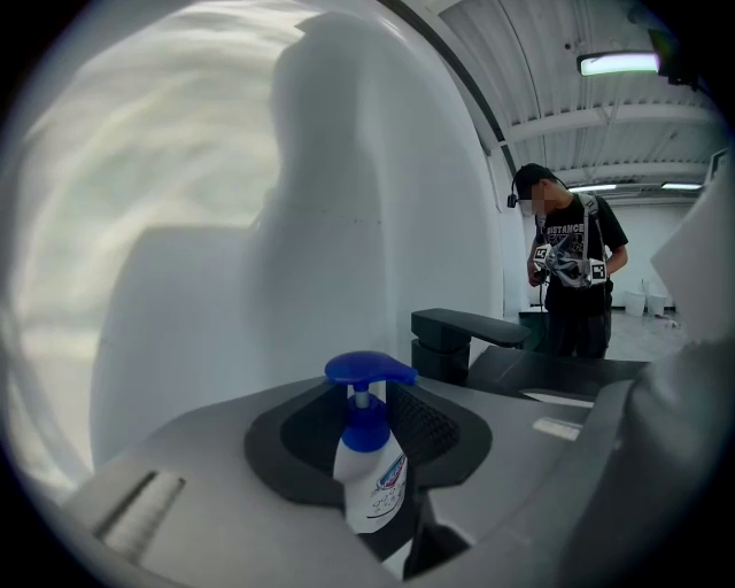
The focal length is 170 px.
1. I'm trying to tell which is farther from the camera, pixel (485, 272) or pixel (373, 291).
Pixel (485, 272), it's more distant.
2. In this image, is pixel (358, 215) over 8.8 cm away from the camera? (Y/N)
Y
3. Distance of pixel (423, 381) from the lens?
It's roughly 8.5 cm from the lens.
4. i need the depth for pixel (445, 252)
Looks like 26.1 cm.
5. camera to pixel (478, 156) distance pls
Depth: 51.2 cm.
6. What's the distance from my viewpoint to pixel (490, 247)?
About 48.0 cm.
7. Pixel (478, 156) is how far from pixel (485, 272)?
50.6 cm
